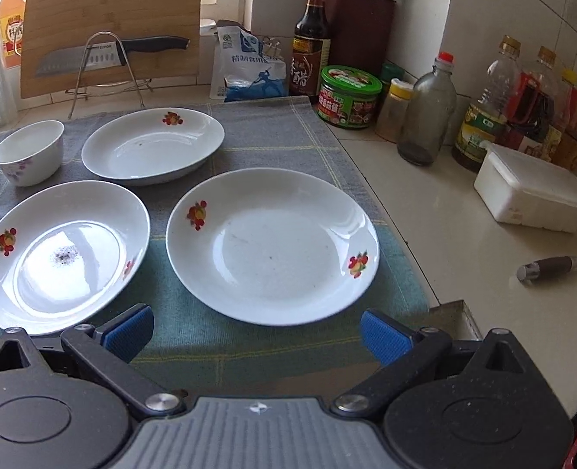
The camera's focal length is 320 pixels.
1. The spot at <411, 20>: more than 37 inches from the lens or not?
no
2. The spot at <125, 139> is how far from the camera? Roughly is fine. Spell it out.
sixteen inches
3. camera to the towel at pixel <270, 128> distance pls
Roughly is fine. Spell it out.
nineteen inches
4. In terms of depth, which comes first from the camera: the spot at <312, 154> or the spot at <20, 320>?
the spot at <20, 320>
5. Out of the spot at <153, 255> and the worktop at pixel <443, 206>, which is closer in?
the spot at <153, 255>
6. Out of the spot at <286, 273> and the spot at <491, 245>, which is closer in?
the spot at <286, 273>
